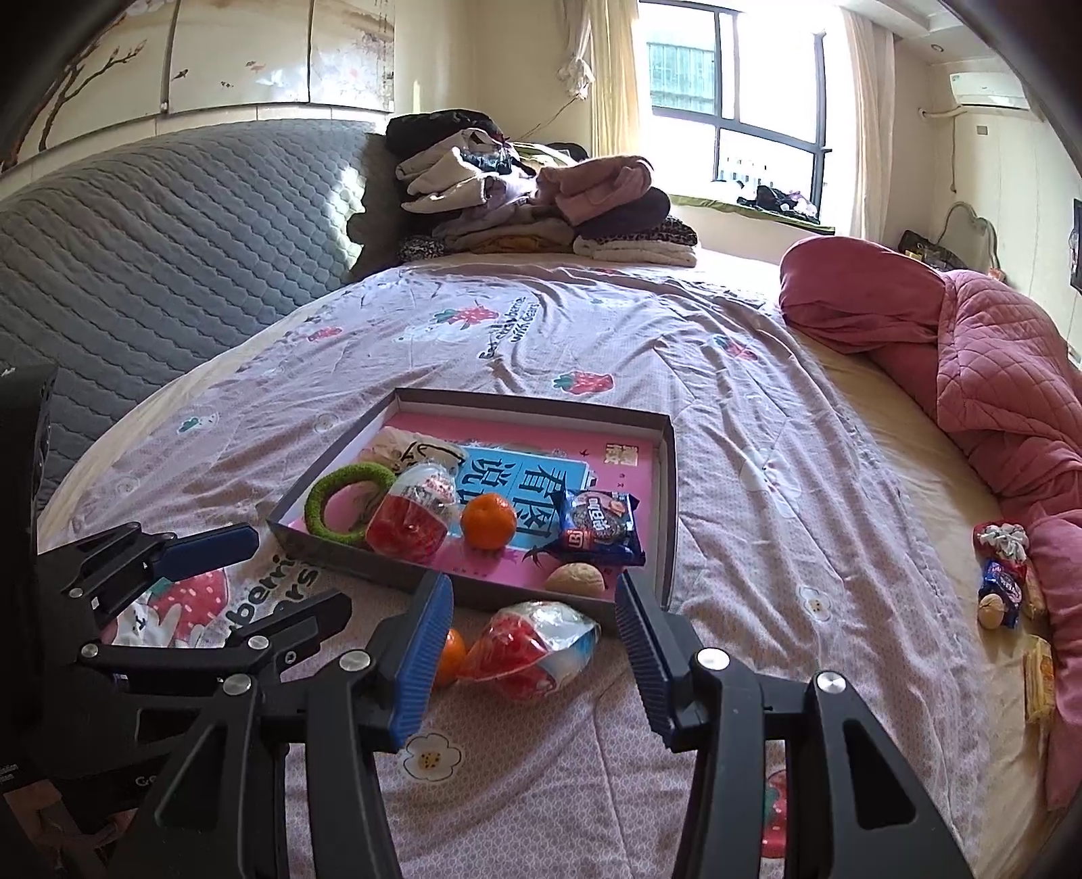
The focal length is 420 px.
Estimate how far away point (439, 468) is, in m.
0.286
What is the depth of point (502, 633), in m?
0.190
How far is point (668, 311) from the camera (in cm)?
68.2
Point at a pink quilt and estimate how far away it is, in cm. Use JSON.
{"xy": [836, 279], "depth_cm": 58.9}
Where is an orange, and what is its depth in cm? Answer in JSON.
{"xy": [490, 520], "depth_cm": 27.9}
